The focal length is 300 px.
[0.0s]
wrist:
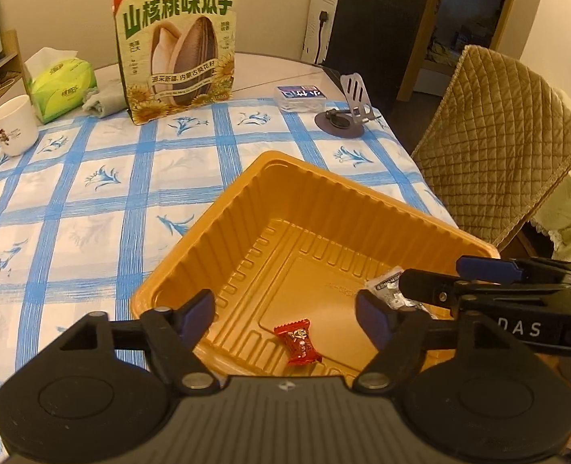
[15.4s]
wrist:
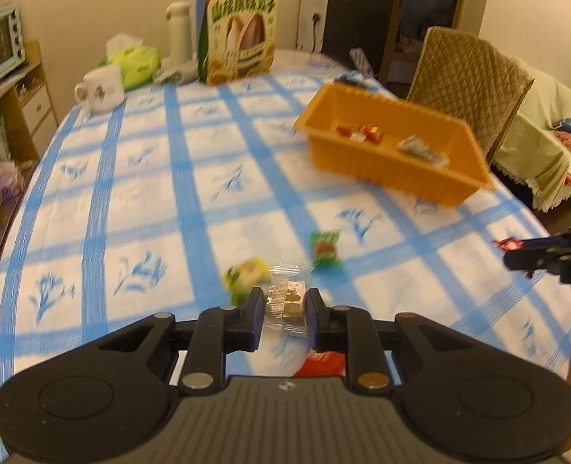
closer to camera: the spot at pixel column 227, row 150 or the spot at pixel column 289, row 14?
The spot at pixel column 227, row 150 is closer.
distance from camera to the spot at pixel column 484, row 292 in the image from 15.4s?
Roughly 28.3 cm from the viewpoint.
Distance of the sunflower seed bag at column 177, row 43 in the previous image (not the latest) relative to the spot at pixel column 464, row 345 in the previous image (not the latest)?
Roughly 47.4 cm in a straight line.
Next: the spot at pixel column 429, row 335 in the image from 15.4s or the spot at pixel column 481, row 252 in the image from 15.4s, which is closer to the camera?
The spot at pixel column 429, row 335 in the image from 15.4s is in front.
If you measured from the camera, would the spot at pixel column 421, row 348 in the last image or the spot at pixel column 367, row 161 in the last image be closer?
The nearer one is the spot at pixel column 421, row 348 in the last image.
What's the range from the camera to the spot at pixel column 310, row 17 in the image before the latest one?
Looks like 89.3 cm.
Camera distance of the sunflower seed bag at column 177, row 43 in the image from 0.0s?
Looks like 36.1 cm.
